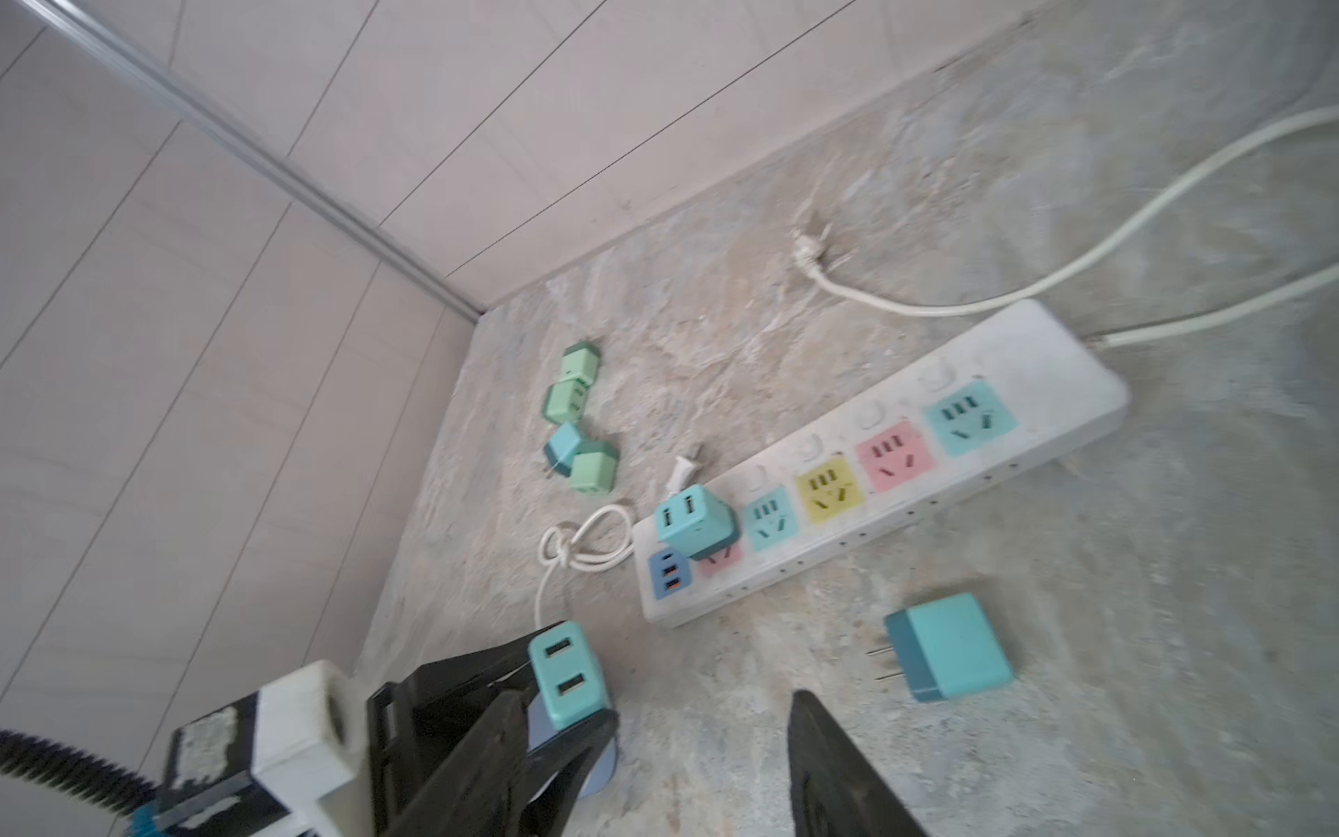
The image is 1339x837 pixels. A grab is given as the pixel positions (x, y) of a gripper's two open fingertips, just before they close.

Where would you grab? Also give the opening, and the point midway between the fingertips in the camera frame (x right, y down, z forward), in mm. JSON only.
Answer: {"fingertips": [[794, 293], [841, 251]], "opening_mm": 49, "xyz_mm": [148, -140, 413]}

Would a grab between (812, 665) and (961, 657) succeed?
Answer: No

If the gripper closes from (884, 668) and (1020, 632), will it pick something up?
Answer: Yes

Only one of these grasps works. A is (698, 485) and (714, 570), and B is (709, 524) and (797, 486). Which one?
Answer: A

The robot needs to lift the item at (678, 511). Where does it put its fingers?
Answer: [[700, 582], [718, 475]]

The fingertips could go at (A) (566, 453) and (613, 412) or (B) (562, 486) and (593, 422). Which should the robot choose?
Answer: B

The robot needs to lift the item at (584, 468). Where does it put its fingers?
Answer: [[561, 485], [621, 438]]

